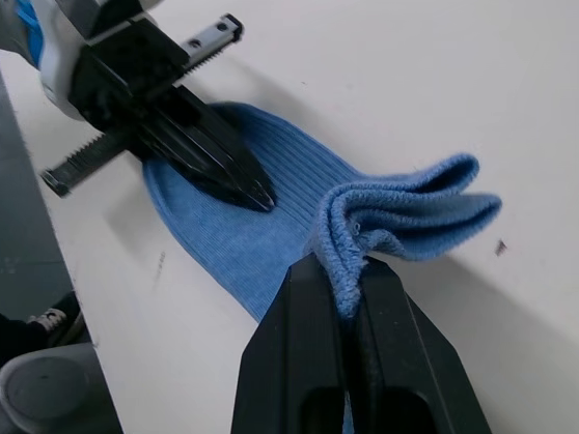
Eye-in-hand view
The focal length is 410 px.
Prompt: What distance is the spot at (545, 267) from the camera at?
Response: Roughly 147 millimeters

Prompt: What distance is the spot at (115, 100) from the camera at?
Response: Roughly 188 millimeters

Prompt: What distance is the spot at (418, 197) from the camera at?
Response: Roughly 92 millimeters

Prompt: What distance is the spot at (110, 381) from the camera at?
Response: Roughly 168 millimeters

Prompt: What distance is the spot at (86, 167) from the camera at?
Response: Roughly 195 millimeters

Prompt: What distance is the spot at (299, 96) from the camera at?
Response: Roughly 229 millimeters

